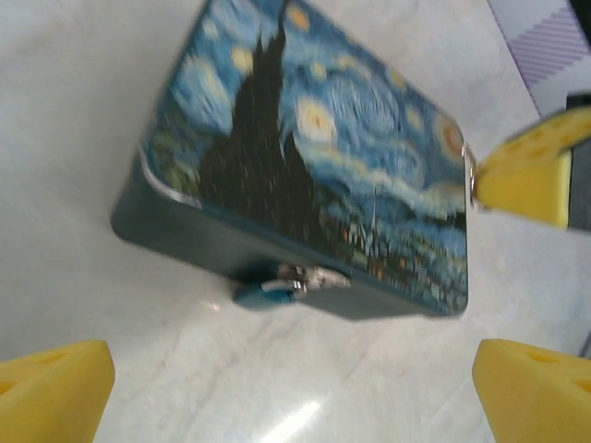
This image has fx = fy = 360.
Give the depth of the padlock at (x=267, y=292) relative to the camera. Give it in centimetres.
18.0cm

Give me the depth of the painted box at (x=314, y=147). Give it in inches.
6.1in

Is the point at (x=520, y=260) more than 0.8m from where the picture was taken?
No

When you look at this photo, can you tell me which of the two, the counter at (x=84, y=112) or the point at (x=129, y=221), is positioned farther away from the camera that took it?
The counter at (x=84, y=112)

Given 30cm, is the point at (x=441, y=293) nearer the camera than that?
Yes

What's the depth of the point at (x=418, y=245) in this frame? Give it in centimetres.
17.7cm

